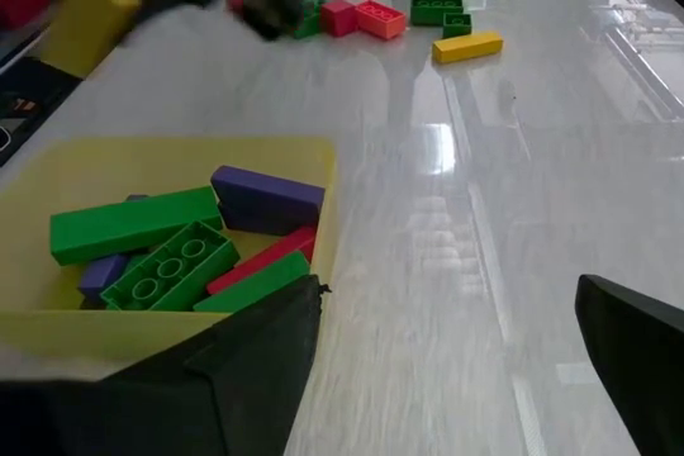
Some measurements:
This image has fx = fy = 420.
[request] Does the green block at [99, 232] lie on the left-hand or right-hand side of the gripper?
(A) right
(B) left
[reply] (B)
[request] how far do I still have to push forward to be even with the yellow tray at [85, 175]
(A) 0.36 m
(B) 0.18 m
(C) 0.73 m
(D) 0.09 m
[reply] (B)
[request] Distance the end effector must still advance to draw even with the green studded plastic brick at [283, 271]?
(A) 0.12 m
(B) 0.24 m
[reply] (A)
[request] Suppose you drive the end effector forward by 0.2 m. Would you still come up short of the green block at [99, 232]?
(A) Yes
(B) No
[reply] (B)
[request] How far from the tips of my gripper is the red rectangular block at [299, 241]?
(A) 0.24 m
(B) 0.17 m
[reply] (B)
